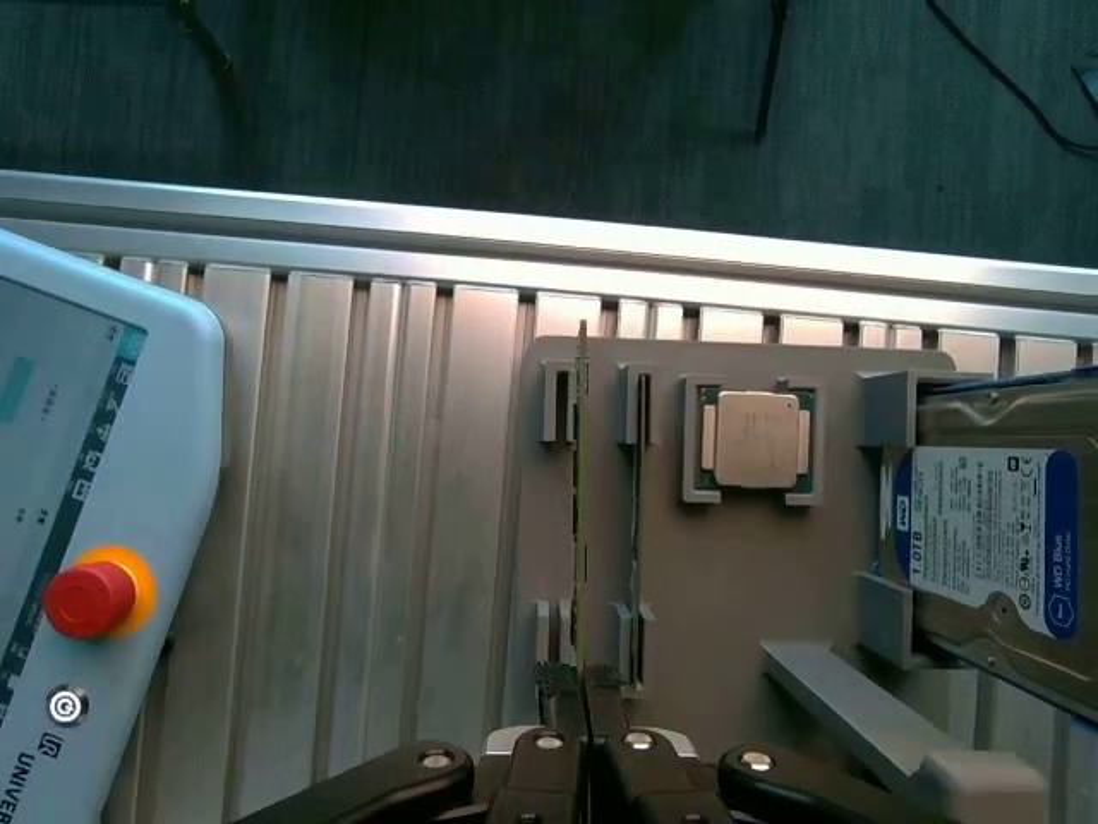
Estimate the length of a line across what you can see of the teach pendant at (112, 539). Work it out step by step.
Actual span: about 21.5 cm
Edges: (112, 272), (112, 783)
Apparent span = 783 - 272 = 511 px
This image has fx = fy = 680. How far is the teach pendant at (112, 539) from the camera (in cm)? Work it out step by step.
Distance = focal length * actual span / apparent span = 680 * 21.5 / 511 = 28.6 cm
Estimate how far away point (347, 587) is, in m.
0.318
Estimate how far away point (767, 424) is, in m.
0.306
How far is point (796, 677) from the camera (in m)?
0.281
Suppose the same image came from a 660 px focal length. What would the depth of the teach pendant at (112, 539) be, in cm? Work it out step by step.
Distance = focal length * actual span / apparent span = 660 * 21.5 / 511 = 27.8 cm
